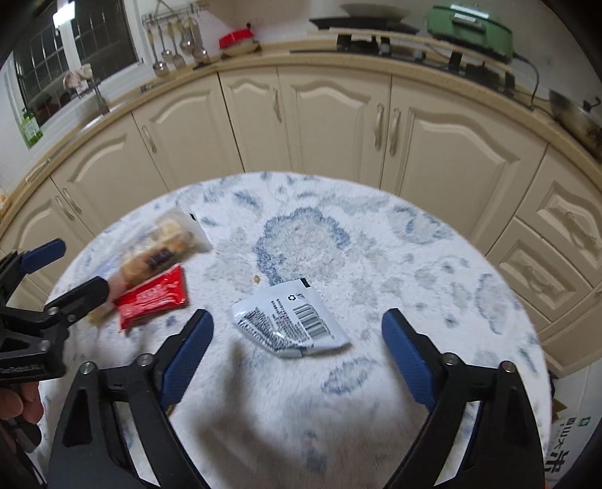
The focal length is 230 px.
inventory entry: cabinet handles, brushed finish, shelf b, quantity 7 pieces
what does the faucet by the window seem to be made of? metal
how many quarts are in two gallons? 8 quarts
What's the z-distance of the round table located at (433, 263) from the camera? 0.154 meters
Kindly provide the distance between the grey wrapper located at (290, 324) and the round table located at (433, 263). 0.114 meters
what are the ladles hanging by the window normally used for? stirring and serving food
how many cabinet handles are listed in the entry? 7 pieces
please estimate depth for pixel (117, 172) 0.723 meters
What's the distance from my viewpoint to the grey wrapper located at (290, 324)? 0.129 meters
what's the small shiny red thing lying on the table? a sealed packet
